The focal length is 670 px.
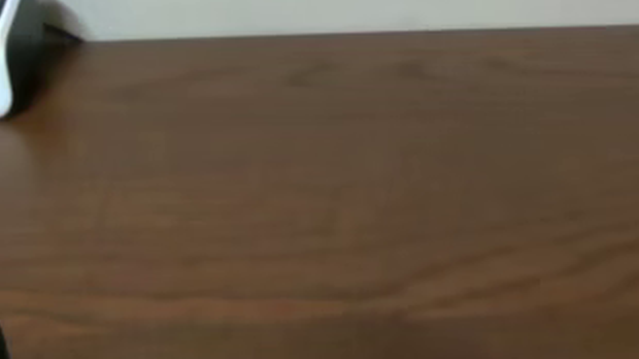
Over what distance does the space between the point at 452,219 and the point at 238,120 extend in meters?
0.177

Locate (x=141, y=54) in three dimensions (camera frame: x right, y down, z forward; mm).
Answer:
(-154, -108, 576)

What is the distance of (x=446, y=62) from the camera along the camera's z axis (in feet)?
1.803

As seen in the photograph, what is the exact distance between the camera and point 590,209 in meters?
0.388

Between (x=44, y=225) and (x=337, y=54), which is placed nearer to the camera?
(x=44, y=225)

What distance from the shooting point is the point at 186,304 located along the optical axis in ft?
1.099

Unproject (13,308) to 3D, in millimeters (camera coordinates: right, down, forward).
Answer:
(-150, 62, 336)

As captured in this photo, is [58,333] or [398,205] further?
[398,205]

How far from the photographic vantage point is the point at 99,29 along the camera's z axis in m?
0.603

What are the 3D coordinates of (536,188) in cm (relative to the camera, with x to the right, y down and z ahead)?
(13.3, 0.5, 40.6)

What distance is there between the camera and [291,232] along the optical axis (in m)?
0.379

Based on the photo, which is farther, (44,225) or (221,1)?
(221,1)

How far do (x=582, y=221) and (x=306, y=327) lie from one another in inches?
6.78

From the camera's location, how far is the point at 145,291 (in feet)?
1.123

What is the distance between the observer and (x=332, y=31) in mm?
612

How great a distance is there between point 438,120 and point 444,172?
6.3cm

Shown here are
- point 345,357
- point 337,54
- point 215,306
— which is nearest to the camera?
point 345,357

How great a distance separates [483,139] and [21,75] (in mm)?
343

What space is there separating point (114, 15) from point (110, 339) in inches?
14.38

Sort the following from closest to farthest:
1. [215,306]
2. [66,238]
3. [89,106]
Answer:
[215,306] → [66,238] → [89,106]

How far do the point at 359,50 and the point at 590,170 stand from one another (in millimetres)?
230

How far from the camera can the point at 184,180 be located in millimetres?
421

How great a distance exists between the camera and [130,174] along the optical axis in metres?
0.428
